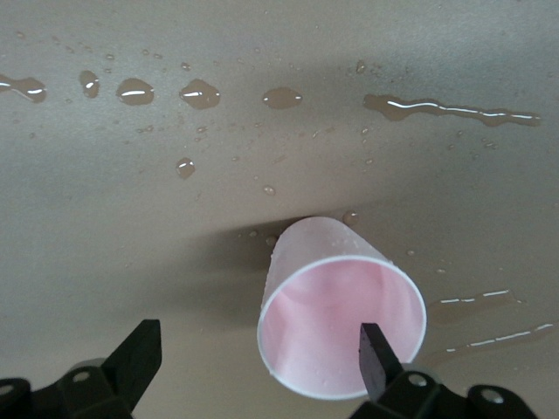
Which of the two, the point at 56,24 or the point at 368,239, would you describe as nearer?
the point at 56,24

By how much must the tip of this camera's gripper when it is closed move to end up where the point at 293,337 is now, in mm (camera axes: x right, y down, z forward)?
(16, 8, 26)

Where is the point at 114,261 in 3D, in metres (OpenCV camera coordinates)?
(-0.112, 0.032, 0.225)

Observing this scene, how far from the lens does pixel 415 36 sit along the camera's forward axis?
19.0 cm

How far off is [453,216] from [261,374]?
7.27 inches

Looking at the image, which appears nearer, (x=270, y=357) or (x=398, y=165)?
(x=270, y=357)

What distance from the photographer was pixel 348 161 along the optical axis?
0.212 m

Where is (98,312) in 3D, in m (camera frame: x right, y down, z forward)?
(-0.130, 0.071, 0.238)

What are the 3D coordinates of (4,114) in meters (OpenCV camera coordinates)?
(-0.158, -0.056, 0.192)

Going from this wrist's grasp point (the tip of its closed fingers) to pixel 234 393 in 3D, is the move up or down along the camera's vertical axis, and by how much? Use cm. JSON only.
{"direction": "down", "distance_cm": 8.2}

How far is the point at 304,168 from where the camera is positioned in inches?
8.33

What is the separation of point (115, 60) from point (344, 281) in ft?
0.625

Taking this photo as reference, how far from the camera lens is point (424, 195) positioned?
22.2 centimetres

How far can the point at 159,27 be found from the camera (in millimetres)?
182

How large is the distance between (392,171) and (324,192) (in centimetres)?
4.5

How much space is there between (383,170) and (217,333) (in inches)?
6.51

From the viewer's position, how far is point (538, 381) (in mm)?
282

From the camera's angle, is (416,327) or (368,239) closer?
(416,327)

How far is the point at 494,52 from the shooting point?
0.195 m

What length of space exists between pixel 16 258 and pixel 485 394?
266mm

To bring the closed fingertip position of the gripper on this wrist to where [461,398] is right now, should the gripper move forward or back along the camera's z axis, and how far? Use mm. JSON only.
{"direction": "back", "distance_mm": 61}

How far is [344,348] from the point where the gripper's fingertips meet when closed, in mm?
52

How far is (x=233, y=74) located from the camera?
0.191m

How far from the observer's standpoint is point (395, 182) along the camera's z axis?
218mm

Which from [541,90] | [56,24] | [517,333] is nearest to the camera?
[56,24]

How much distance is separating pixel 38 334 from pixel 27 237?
7.6 cm

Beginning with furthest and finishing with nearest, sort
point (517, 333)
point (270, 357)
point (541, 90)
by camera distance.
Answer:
point (517, 333) → point (541, 90) → point (270, 357)
